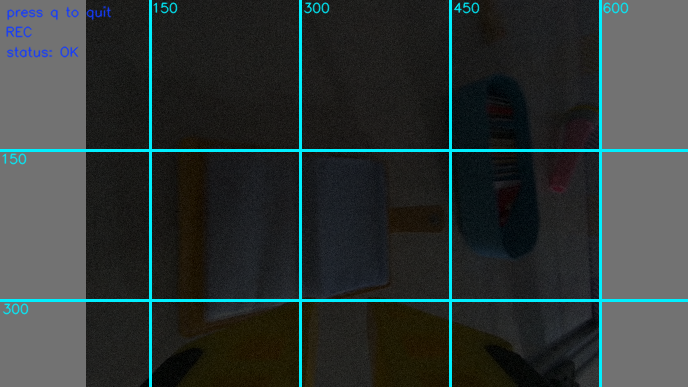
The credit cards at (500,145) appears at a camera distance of 34.3 cm.
